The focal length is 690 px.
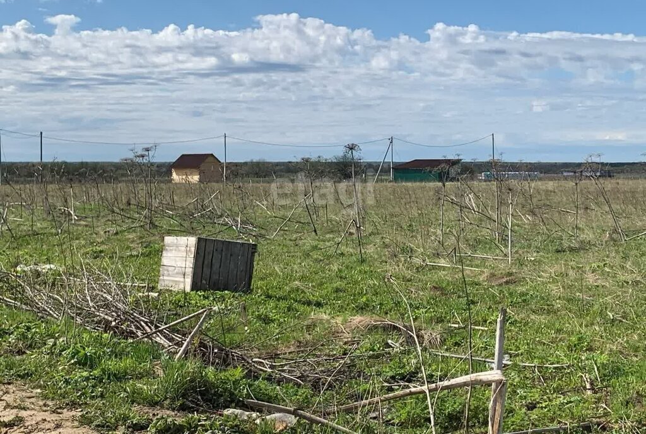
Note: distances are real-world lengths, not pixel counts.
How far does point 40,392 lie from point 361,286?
536 cm

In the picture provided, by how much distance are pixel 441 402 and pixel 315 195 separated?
17.5m

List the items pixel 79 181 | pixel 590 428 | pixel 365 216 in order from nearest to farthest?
pixel 590 428 < pixel 365 216 < pixel 79 181

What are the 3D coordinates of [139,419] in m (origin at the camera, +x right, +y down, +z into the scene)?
(-1.10, 1.22, 4.13)

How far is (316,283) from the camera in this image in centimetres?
972

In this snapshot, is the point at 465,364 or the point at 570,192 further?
the point at 570,192

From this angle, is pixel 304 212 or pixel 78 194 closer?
pixel 304 212

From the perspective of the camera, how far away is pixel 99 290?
6.65m

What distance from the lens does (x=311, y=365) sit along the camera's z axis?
5.62m

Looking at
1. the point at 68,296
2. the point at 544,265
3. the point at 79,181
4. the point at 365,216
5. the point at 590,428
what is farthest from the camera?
the point at 79,181

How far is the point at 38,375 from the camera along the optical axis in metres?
5.02

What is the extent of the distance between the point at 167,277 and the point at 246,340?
3.14 metres

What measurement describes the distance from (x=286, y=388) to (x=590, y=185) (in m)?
27.9

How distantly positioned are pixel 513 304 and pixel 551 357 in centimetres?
247

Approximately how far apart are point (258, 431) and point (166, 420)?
1.86 feet

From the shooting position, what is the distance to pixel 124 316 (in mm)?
6297

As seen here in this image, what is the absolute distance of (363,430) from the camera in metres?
4.09

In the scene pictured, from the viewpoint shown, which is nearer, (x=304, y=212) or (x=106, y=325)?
(x=106, y=325)

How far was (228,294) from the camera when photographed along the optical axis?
8.84 metres

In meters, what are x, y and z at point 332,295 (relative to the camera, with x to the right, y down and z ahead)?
(0.13, 1.02, 8.92)

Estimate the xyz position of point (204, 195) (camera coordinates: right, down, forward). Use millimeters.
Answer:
(-3815, -698, 21984)

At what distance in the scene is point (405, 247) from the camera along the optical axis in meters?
12.5

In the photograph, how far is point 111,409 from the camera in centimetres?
431
